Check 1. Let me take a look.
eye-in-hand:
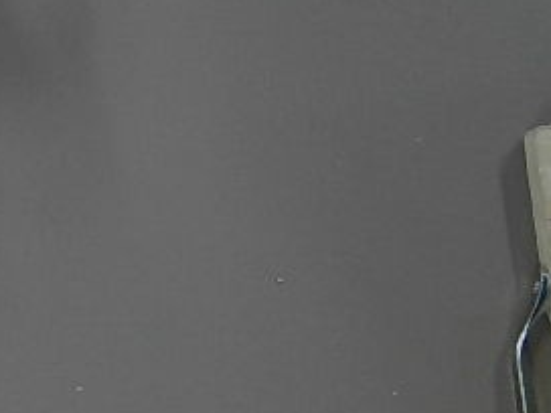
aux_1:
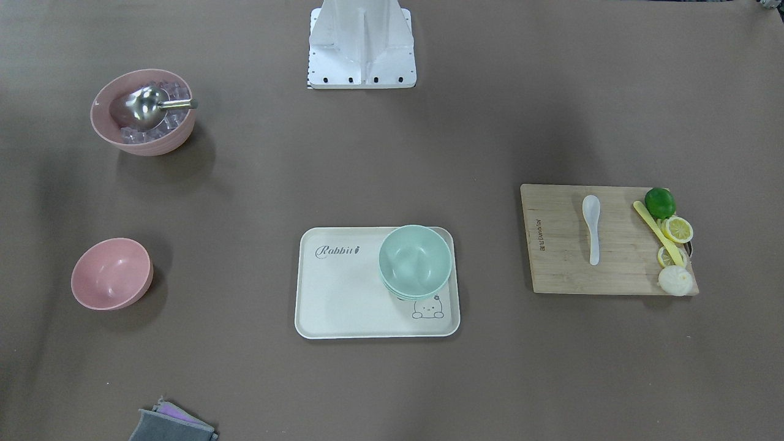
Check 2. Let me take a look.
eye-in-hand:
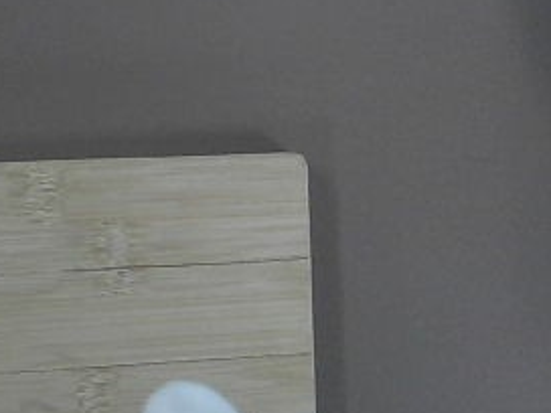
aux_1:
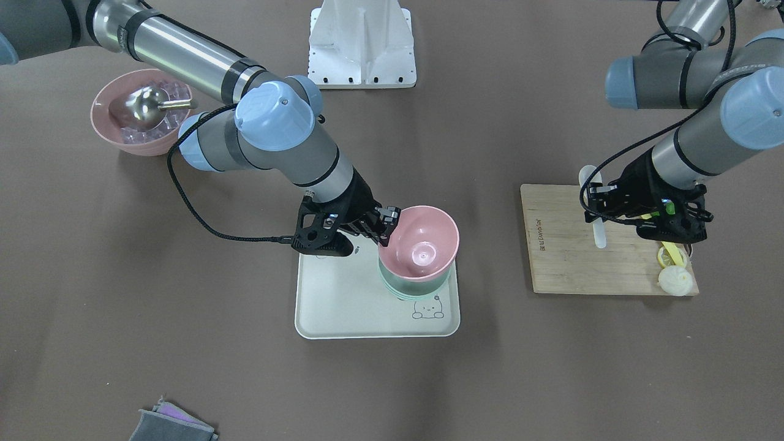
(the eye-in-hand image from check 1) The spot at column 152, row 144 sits 41.9 cm from the camera.
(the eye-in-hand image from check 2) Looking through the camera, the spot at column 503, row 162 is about 33.2 cm away.
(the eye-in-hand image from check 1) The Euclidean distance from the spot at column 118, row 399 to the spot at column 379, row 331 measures 11.7 cm.
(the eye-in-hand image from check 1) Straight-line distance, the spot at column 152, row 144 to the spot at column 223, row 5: 7.2 cm.
